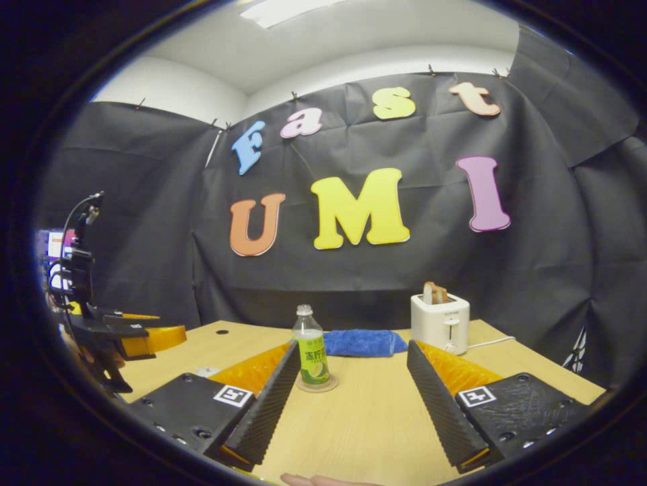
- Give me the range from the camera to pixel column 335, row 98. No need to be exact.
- Judging by eye, pixel column 335, row 98 is 97cm from the camera.
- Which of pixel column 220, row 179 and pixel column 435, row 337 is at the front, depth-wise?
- Of pixel column 220, row 179 and pixel column 435, row 337, the camera is closer to pixel column 435, row 337.
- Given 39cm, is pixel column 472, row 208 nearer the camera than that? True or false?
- False.
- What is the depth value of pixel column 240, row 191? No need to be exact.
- Seen from the camera, pixel column 240, row 191 lies at a depth of 109cm.
